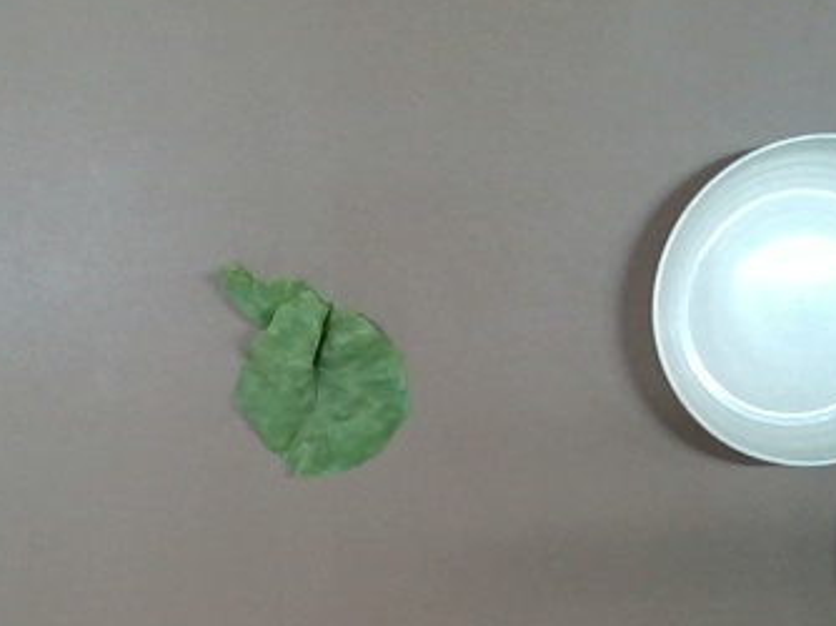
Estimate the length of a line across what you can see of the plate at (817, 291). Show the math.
True size ≈ 19.7 cm
Edge pixels: (818, 136), (818, 464)
Size in pixels = 464 - 136 = 328 px
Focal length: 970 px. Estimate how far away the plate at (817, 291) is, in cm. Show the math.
Depth = focal length * true size / size in pixels = 970 * 19.7 / 328 = 58.3 cm
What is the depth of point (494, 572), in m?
0.628
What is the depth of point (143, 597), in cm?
63.3
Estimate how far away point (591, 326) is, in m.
0.608
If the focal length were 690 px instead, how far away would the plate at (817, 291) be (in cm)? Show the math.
Depth = focal length * true size / size in pixels = 690 * 19.7 / 328 = 41.4 cm
